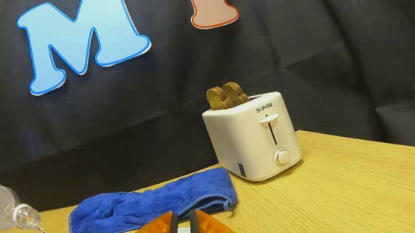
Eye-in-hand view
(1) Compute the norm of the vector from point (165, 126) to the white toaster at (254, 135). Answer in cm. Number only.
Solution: 29.6
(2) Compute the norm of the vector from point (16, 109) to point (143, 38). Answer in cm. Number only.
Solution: 44.4
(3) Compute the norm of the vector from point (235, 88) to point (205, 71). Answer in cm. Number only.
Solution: 18.7
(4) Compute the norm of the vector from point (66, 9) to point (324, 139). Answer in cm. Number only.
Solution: 83.7
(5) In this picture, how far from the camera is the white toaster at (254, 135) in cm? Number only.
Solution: 41.7
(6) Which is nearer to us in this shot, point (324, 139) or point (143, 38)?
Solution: point (324, 139)
